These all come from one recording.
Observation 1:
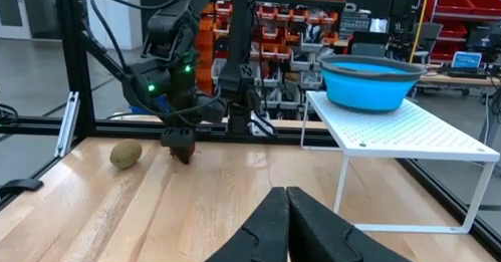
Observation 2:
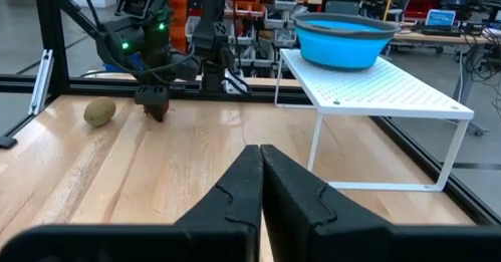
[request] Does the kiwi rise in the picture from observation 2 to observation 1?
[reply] no
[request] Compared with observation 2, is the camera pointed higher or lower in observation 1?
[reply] higher
